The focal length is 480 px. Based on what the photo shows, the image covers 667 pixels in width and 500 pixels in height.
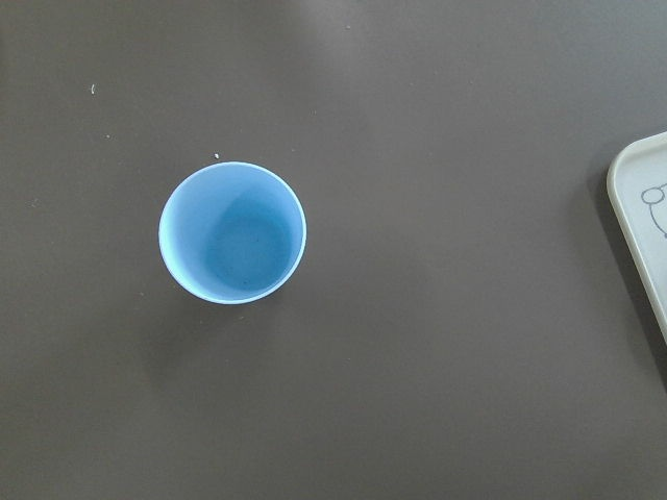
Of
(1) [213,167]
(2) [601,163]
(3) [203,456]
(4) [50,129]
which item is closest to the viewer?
(1) [213,167]

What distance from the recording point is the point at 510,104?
1.184ft

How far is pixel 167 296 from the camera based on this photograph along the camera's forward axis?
328mm

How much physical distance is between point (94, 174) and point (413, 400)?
268 mm

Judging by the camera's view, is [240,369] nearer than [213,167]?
No

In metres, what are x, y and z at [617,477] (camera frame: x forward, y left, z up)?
(0.331, -0.195, -0.155)

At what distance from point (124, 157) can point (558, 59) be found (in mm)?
328

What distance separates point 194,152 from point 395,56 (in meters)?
0.163

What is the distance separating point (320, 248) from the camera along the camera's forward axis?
1.111 feet

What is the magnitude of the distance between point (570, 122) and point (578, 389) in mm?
194

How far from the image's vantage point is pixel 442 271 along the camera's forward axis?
342 millimetres

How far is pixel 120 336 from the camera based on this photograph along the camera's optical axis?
322 millimetres

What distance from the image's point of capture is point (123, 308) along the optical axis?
0.325 metres

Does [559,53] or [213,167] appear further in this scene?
[559,53]

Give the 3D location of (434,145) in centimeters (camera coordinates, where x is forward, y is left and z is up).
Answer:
(35.3, -7.3, 7.8)

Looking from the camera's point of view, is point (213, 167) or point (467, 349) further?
point (467, 349)

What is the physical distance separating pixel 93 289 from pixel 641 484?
39.7cm

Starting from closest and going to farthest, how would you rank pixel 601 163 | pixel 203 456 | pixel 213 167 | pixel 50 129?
pixel 213 167
pixel 203 456
pixel 50 129
pixel 601 163

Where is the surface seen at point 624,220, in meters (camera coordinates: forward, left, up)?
(0.346, -0.208, 0.023)

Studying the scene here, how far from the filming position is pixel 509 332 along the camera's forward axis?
1.113 feet

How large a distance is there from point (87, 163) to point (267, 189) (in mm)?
145

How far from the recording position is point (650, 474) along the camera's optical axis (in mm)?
333

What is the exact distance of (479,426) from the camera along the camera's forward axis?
0.330 metres
